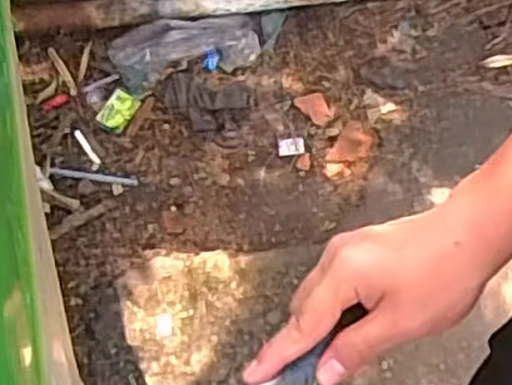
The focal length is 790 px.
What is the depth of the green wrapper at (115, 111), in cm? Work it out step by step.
Opposite edges: (131, 94), (104, 129)
Physical span ≈ 8.9 cm
Span in the image = √((131 - 104)² + (129 - 94)²) = 44 px
Depth = focal length × physical span / span in the image = 790 × 8.9 / 44 = 159.8 cm
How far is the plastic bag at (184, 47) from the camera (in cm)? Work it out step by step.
Opposite edges: (113, 67), (257, 30)
Physical span ≈ 30.3 cm
Span in the image = √((257 - 113)² + (67 - 30)²) = 149 px
Depth = focal length × physical span / span in the image = 790 × 30.3 / 149 = 160.7 cm
